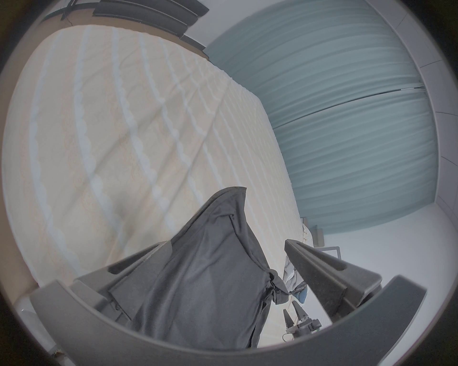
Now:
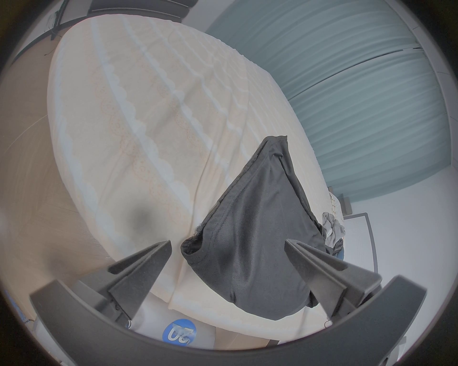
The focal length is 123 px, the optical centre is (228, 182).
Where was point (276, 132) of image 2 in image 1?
[238, 179]
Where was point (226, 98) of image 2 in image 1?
[163, 151]
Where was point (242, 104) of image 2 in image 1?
[189, 153]
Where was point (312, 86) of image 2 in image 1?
[301, 117]
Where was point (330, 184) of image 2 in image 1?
[305, 214]
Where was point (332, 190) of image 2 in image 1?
[306, 221]
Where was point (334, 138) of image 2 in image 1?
[314, 171]
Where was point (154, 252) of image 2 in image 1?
on the gripper
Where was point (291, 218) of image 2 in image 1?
[230, 283]
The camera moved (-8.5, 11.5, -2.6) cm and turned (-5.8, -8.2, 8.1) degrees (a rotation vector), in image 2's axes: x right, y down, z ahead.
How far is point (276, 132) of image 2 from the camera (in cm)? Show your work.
Same point in image 1: (238, 179)
Lens distortion: too large to triangulate
Estimated depth ~ 38.0 cm
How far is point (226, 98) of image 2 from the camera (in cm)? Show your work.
Same point in image 1: (163, 151)
Lens distortion: too large to triangulate
Estimated depth ~ 22.6 cm
